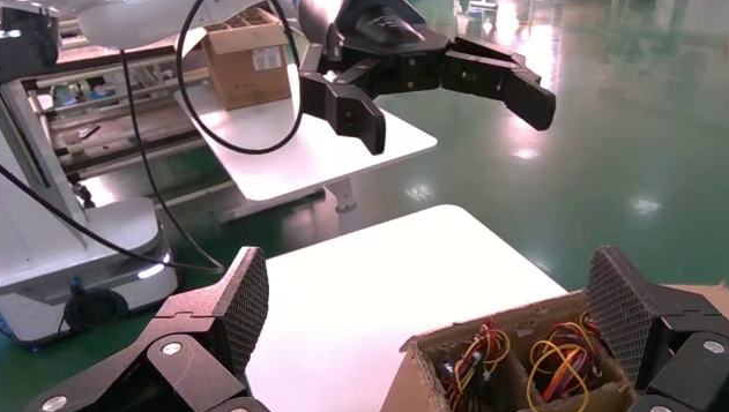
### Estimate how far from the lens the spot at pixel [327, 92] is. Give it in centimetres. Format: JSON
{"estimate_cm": 28.5}

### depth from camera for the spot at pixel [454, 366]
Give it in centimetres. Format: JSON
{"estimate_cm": 43.7}

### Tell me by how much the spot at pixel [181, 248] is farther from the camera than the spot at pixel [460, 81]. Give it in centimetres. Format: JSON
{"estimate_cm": 178.1}

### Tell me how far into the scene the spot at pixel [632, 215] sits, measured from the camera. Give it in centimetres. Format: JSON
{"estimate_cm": 206.1}

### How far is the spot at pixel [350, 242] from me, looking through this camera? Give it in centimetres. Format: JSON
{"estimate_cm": 106.2}

